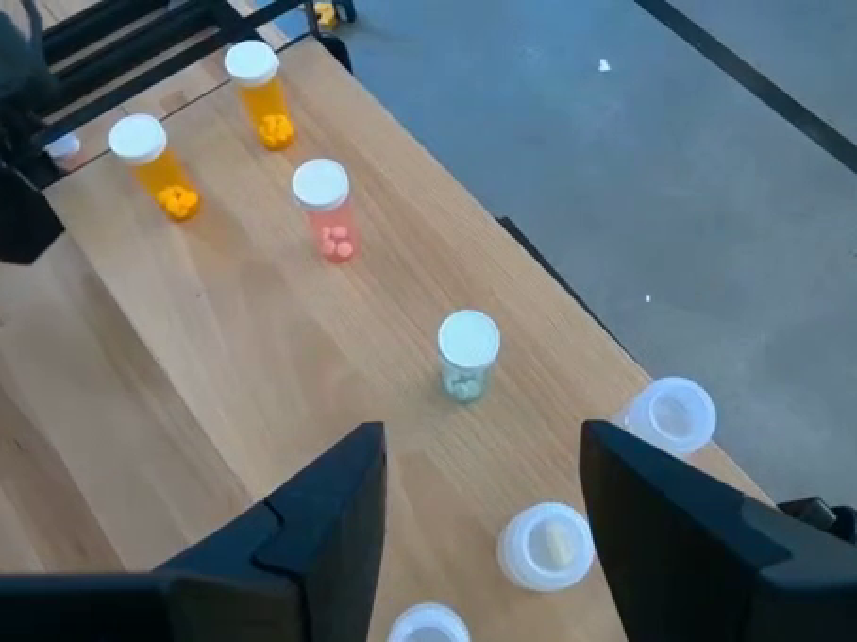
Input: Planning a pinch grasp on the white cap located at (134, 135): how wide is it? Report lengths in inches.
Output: 1.1
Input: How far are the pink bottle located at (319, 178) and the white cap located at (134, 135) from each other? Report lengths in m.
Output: 0.097
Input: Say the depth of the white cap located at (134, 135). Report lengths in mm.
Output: 299
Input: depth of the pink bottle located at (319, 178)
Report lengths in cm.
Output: 29.0
